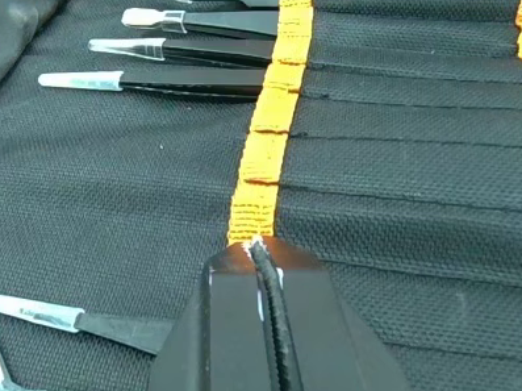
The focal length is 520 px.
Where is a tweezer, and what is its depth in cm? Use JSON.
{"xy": [217, 53], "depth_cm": 15.1}
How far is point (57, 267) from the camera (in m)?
0.112
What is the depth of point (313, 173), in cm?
11.3
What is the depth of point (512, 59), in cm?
14.0
